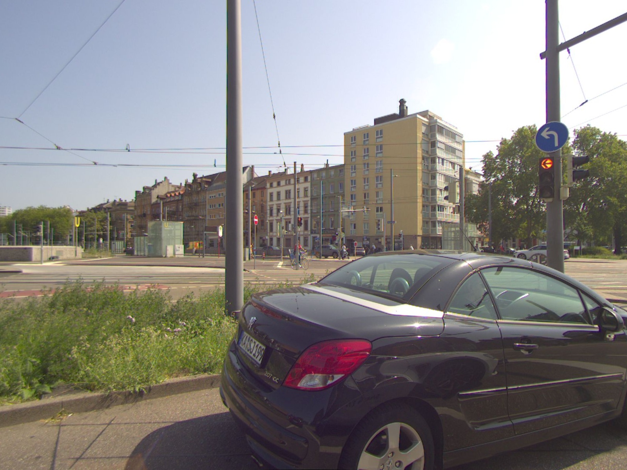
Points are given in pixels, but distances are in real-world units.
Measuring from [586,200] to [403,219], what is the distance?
2975 cm

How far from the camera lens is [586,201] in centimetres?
6064

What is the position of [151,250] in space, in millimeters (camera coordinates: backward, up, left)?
(-47478, -1834, 19986)

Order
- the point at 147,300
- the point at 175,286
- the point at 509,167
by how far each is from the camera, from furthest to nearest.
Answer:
1. the point at 509,167
2. the point at 175,286
3. the point at 147,300

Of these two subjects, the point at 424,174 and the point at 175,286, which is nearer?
the point at 175,286

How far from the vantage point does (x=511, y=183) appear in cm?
6218

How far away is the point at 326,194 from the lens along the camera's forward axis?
78581mm

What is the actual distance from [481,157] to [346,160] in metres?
24.0

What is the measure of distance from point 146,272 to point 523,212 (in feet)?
192

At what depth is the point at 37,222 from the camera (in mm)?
32439

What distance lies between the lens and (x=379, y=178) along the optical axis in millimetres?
69864

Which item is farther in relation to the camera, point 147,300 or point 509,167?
point 509,167

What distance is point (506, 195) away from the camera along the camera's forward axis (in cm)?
6032

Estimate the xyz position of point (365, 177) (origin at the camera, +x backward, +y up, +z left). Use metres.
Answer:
(-72.88, 10.52, -9.76)

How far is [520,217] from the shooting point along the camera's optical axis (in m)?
60.6

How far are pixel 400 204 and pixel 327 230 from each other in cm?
1717

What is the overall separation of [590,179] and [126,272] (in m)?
73.7

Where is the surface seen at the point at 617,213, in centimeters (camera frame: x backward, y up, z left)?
(-5976, 323, -4682)

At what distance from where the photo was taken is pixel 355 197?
73.5 m

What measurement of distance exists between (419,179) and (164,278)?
56.8 meters

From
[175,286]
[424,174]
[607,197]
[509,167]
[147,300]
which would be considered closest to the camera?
[147,300]

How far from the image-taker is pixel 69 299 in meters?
5.94
